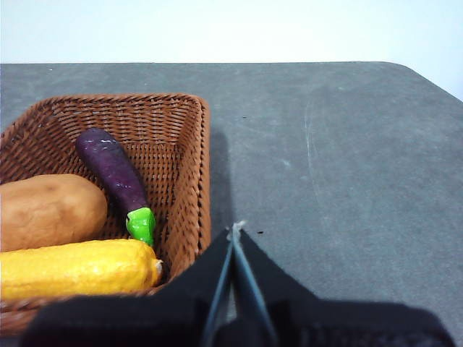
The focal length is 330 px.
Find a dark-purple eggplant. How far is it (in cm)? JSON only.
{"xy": [116, 177], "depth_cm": 28.1}
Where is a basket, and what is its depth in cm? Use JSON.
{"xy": [193, 174], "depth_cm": 25.5}
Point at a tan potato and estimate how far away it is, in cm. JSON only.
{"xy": [46, 211], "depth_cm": 22.0}
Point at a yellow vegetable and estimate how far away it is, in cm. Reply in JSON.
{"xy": [71, 269], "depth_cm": 19.7}
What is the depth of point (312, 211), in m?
0.32
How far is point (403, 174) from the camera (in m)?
0.37
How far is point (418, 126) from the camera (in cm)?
46.9
